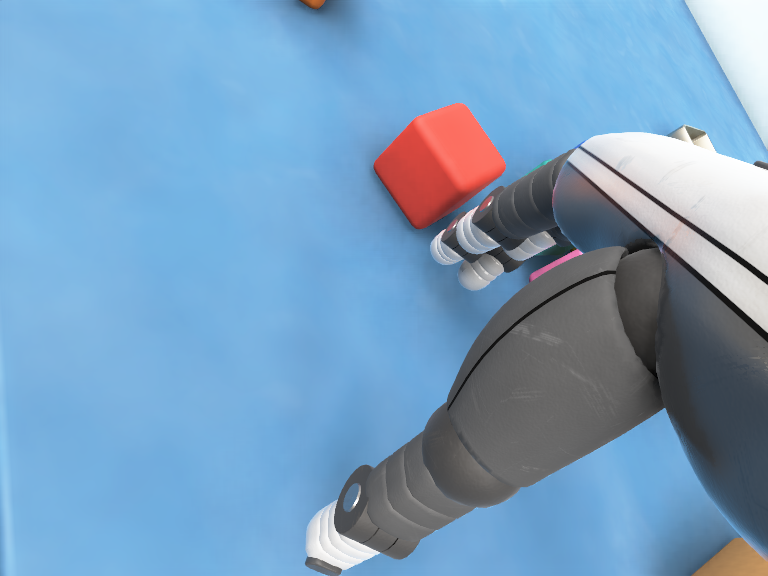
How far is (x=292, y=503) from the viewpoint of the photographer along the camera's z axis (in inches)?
6.46

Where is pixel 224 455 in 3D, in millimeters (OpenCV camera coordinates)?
(-49, 52, 158)

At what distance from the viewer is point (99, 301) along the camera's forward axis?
0.156 metres

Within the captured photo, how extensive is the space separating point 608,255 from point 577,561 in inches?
7.46

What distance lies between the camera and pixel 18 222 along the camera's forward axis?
0.498ft

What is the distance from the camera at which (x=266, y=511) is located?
15.9 centimetres

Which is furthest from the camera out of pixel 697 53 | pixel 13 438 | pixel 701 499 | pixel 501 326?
pixel 697 53

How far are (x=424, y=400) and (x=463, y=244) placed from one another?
0.067 metres

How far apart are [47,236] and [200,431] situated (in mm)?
75

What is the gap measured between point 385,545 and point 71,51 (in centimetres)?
19.3

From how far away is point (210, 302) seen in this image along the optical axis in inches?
6.88

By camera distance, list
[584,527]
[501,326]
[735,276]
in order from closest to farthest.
1. [735,276]
2. [501,326]
3. [584,527]

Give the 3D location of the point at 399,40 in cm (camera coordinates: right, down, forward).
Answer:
(0.9, -14.5, 30.0)

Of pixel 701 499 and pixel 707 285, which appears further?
pixel 701 499

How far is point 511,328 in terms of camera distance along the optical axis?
3.50 inches

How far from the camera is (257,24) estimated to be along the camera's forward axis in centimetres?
24.0

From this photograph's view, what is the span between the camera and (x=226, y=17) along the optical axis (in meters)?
0.230

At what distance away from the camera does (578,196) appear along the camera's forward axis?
0.109 metres

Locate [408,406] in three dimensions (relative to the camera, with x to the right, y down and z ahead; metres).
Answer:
(0.010, 0.047, 0.203)

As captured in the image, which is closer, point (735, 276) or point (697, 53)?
point (735, 276)

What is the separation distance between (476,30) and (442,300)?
22.4 cm

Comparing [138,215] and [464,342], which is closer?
[138,215]

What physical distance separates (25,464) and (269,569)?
2.87 inches
